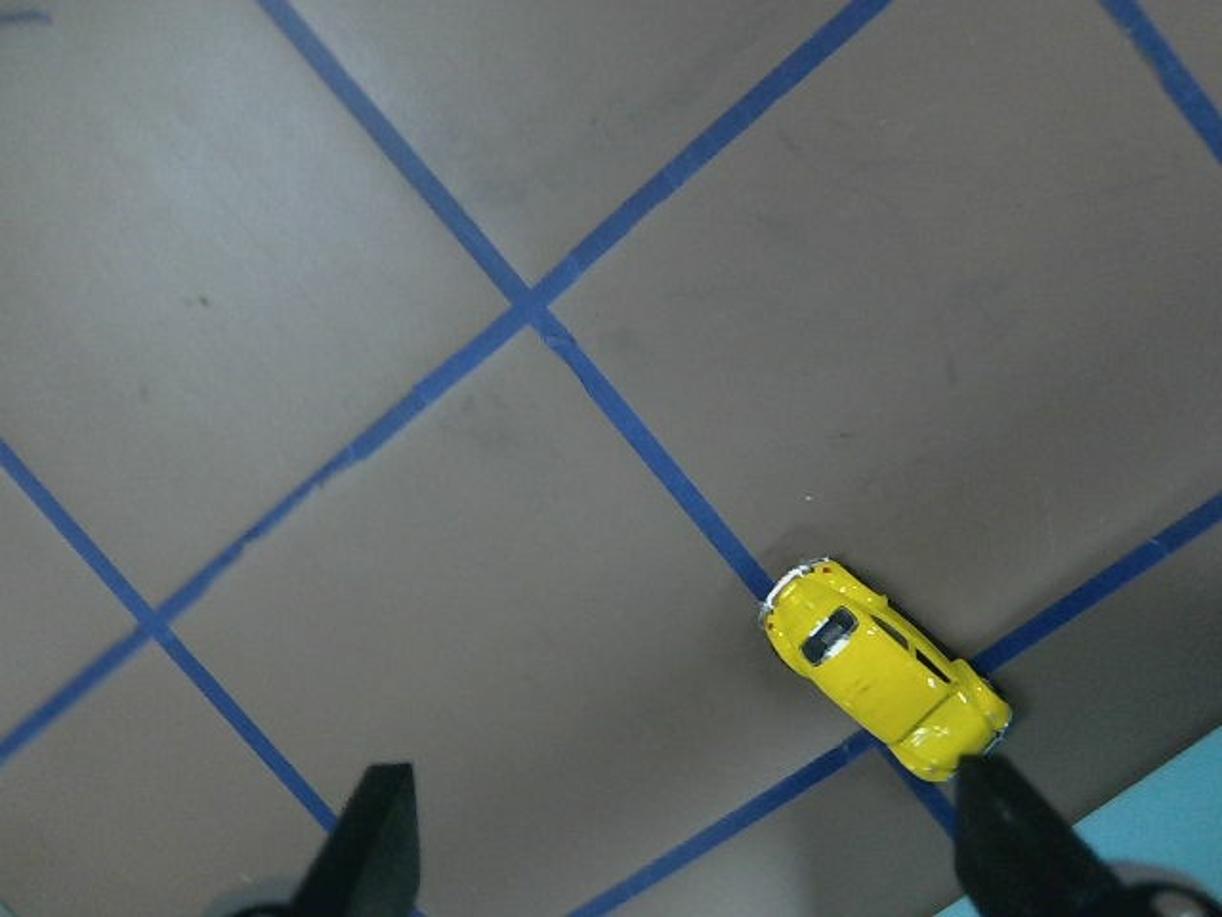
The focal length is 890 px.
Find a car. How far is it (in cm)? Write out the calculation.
Location: (927, 705)
Opposite edges: (845, 710), (915, 629)
Size in the image = √((915 − 845)² + (710 − 629)²) = 107 px
Real size ≈ 4.3 cm
Depth = focal length × real size / size in the image = 890 × 4.3 / 107 = 35.8 cm
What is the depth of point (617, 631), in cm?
39.7
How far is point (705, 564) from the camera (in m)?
0.386
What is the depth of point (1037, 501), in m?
0.363
